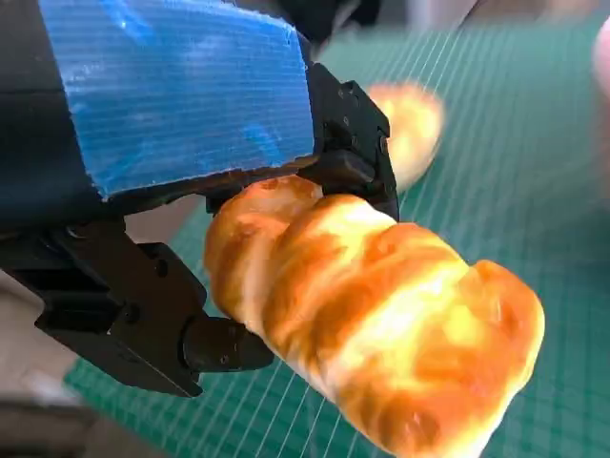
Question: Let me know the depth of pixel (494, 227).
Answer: 21.1 cm

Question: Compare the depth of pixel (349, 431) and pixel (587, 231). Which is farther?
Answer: pixel (587, 231)

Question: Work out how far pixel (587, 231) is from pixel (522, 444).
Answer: 11.6 cm

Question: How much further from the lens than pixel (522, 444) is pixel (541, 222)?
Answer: 6.2 cm

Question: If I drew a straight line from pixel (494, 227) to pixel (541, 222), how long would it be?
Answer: 2.4 cm

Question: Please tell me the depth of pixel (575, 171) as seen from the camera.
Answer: 22.2 cm

